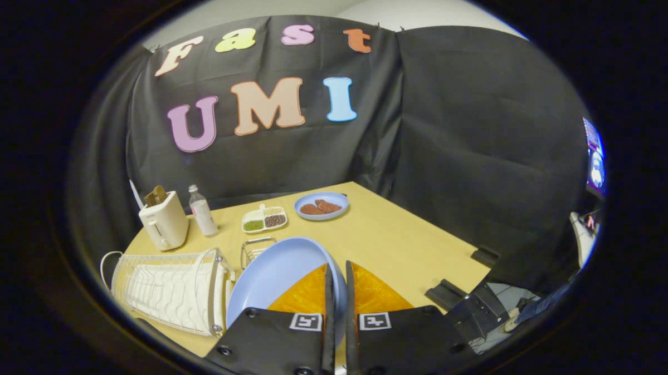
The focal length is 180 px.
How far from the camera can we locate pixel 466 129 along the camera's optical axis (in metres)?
0.673

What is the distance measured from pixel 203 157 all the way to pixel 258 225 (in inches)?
20.80

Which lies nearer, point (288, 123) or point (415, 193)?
point (288, 123)

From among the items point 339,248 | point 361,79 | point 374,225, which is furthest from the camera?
point 361,79

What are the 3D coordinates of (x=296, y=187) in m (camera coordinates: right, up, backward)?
(-0.192, 0.002, -0.923)

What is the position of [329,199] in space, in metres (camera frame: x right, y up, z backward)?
(-0.017, -0.053, -0.701)

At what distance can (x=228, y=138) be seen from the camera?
737 millimetres

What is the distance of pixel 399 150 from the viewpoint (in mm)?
1061

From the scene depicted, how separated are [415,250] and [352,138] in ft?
2.354

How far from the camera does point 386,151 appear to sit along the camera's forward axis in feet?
3.296

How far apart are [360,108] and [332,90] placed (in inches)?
7.66

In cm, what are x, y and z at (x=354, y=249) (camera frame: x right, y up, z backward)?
(5.2, -18.1, -43.7)

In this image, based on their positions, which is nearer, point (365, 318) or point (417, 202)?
point (365, 318)

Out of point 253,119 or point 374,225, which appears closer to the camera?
point 374,225

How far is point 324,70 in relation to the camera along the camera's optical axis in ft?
2.625

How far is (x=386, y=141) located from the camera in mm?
1003

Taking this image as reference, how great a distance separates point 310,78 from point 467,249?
1.071 metres

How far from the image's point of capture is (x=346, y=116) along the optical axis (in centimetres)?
90.8

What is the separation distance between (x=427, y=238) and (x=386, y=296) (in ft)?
1.455

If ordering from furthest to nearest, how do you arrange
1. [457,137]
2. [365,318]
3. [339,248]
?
[457,137] > [339,248] > [365,318]

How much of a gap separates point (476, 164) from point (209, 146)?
128.2 centimetres

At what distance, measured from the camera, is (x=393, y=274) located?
34.1cm

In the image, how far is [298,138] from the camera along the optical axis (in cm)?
86.0
